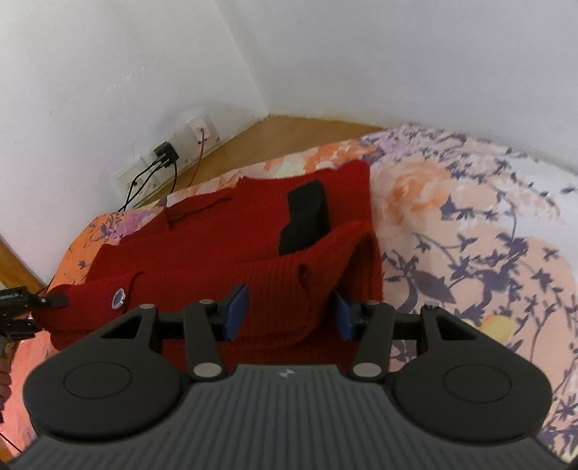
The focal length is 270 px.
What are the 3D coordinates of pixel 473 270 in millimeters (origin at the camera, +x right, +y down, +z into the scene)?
(144, 35, 173)

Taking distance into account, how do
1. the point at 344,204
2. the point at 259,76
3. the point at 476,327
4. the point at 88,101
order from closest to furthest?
the point at 476,327
the point at 344,204
the point at 88,101
the point at 259,76

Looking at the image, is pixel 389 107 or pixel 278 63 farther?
pixel 278 63

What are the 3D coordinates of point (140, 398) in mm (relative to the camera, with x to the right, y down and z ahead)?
(-31, 36, 41)

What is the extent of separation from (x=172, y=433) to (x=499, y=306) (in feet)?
0.674

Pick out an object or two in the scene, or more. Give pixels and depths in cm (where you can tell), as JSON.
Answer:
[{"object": "bedsheet", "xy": [469, 224], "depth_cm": 19.8}, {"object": "small round badge", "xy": [117, 298]}, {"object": "sweater", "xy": [231, 253]}]

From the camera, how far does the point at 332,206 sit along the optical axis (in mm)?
253

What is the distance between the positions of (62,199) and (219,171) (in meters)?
0.386

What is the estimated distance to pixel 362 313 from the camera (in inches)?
3.73

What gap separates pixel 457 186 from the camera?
0.743ft

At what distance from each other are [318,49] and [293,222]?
0.342 metres

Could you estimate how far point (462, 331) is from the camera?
68 mm

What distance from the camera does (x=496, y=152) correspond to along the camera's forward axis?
23.1 centimetres

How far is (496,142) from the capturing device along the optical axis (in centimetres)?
25.2

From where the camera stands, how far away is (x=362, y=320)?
9.1 cm

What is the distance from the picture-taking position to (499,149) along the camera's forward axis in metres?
0.232

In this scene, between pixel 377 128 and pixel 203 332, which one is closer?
pixel 203 332

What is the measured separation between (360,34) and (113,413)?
17.31 inches
